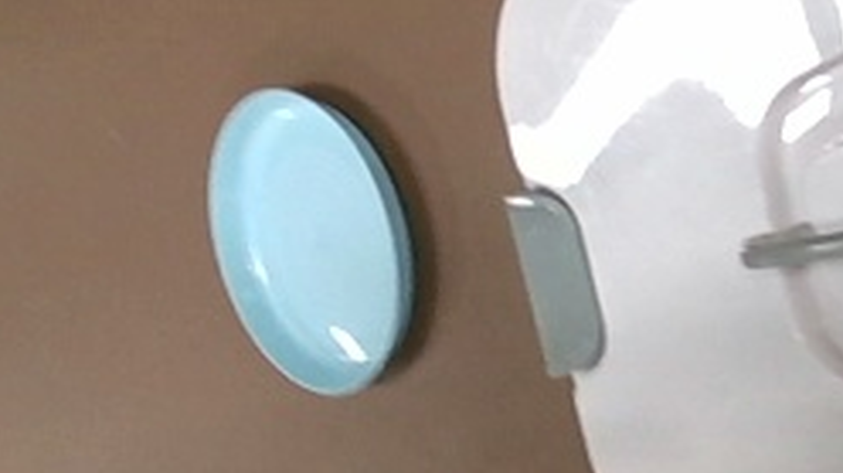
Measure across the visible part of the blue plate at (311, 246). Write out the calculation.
True size ≈ 18.1 cm
Opposite edges: (311, 100), (311, 389)
Size in pixels = 389 - 100 = 289 px
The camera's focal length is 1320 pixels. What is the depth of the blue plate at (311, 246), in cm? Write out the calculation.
Depth = focal length · true size / size in pixels = 1320 · 18.1 / 289 = 82.7 cm
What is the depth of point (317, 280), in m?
0.80
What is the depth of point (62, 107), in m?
0.99
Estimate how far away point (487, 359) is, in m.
0.72
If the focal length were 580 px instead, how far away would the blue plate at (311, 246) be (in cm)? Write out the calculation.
Depth = focal length · true size / size in pixels = 580 · 18.1 / 289 = 36.3 cm
